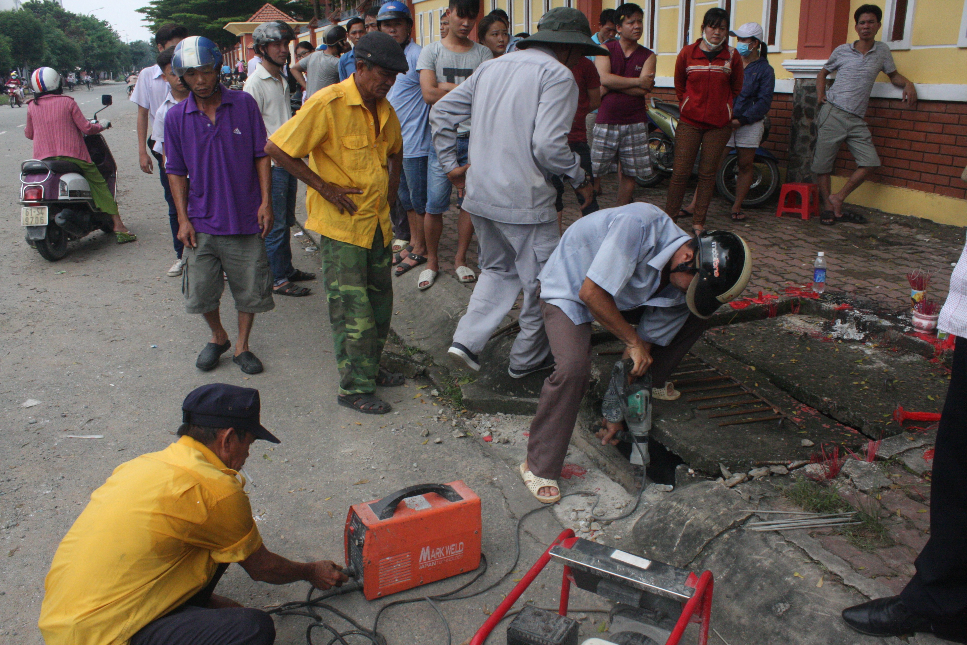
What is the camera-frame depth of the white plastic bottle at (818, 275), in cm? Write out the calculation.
Opposite edges: (821, 251), (819, 293)
True span parallel to the image plane ≈ 29.2 cm
Span in pixels = √((821 − 819)² + (293 − 251)²) = 42 px
Focal length ≈ 710 px
Depth = focal length × true span ÷ span in pixels = 710 × 29.2 ÷ 42 = 493.6 cm
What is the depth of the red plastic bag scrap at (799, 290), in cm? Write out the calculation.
Opposite edges: (783, 290), (819, 293)
True span parallel to the image plane ≈ 25.6 cm
Span in pixels = √((819 − 783)² + (293 − 290)²) = 36 px
Depth = focal length × true span ÷ span in pixels = 710 × 25.6 ÷ 36 = 504.9 cm
